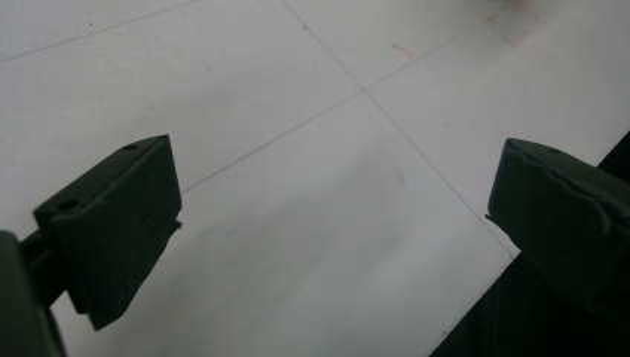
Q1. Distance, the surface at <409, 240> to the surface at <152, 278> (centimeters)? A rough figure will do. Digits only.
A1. 10

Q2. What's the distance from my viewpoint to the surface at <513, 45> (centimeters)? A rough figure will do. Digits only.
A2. 21

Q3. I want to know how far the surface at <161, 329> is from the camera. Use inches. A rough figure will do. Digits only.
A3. 4

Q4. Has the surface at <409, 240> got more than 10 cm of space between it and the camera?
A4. Yep.

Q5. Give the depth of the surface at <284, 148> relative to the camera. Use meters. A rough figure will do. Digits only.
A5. 0.14

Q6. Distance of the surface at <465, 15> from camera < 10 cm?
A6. Nope.

